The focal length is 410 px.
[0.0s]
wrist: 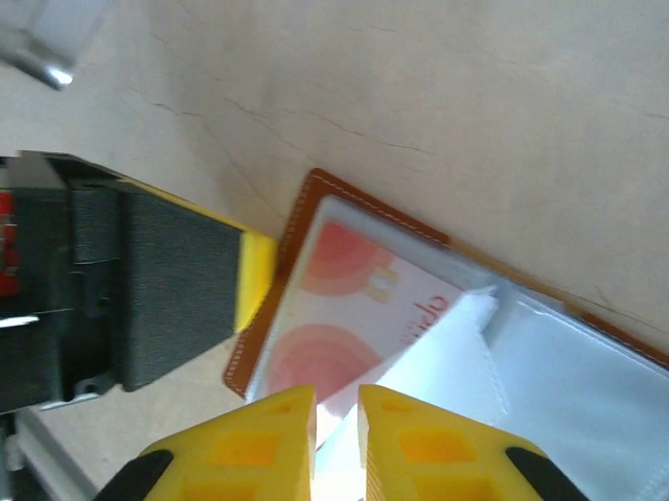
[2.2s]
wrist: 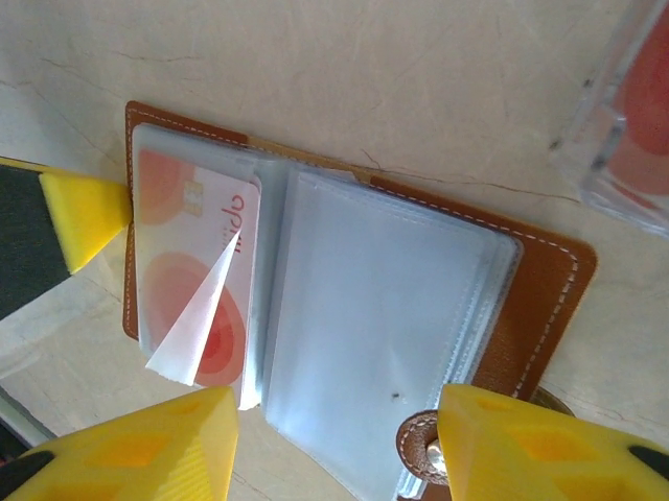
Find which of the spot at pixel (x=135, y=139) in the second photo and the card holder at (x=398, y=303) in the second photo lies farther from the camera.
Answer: The spot at pixel (x=135, y=139) in the second photo
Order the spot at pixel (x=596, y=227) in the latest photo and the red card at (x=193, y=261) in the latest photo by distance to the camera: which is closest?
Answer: The spot at pixel (x=596, y=227) in the latest photo
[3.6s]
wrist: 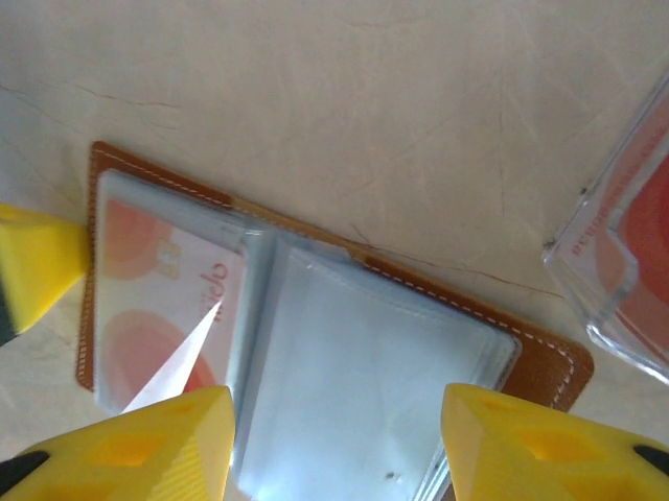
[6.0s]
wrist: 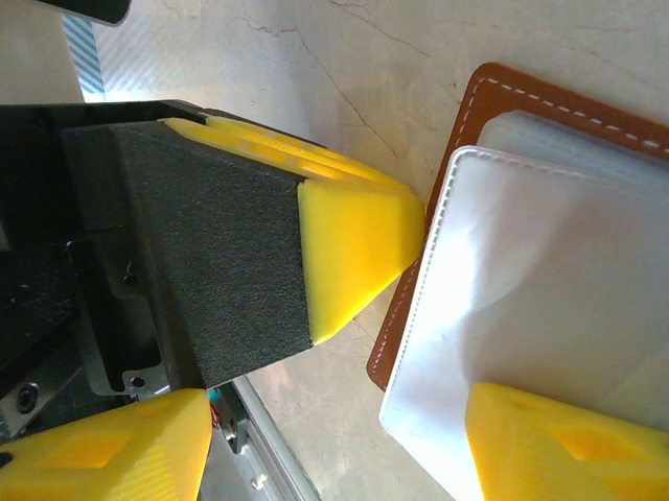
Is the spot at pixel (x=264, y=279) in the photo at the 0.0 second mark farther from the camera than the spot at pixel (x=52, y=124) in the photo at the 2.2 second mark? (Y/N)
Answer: N
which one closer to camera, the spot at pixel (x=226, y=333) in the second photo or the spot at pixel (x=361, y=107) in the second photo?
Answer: The spot at pixel (x=361, y=107) in the second photo
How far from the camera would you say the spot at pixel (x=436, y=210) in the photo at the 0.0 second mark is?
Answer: 137 millimetres
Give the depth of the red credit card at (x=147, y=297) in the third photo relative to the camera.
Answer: 134 millimetres
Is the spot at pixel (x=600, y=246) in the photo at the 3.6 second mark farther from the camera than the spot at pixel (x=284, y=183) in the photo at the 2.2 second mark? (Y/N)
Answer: N
